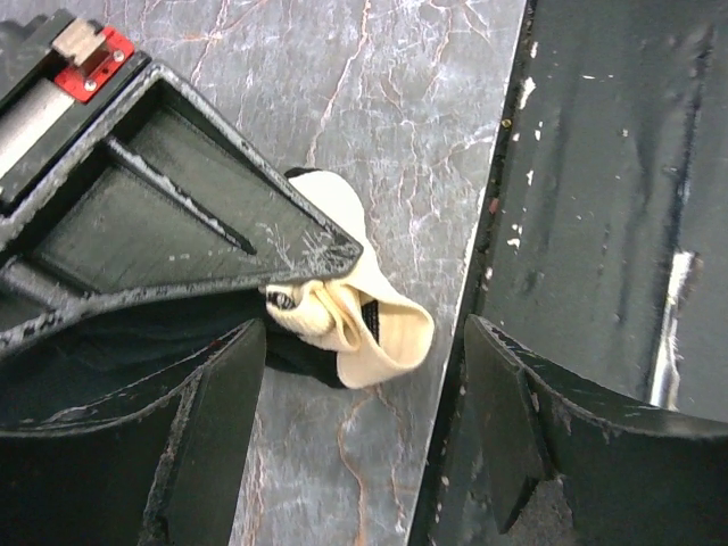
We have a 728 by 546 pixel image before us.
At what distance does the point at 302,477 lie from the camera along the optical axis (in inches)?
6.72

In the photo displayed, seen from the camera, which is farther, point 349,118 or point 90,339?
point 349,118

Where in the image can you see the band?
(381,337)

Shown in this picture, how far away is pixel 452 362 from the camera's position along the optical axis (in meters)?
0.165

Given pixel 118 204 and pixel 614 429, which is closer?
pixel 614 429

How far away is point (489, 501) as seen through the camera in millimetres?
154

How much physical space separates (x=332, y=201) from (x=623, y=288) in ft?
0.350

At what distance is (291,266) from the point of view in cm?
13.5

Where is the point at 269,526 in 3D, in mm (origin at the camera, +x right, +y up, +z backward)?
(-39, -97, -171)

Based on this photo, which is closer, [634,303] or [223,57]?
[634,303]

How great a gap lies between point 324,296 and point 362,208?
0.042 metres

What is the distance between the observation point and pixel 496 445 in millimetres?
115

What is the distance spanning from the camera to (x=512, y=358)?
0.107m

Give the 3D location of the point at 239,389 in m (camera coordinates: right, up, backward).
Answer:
(-0.035, -0.031, -0.119)

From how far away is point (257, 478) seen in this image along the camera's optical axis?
0.572 ft

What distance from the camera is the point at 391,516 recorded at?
6.35 inches

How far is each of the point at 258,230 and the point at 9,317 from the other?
0.206ft

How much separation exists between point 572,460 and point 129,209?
0.116 metres
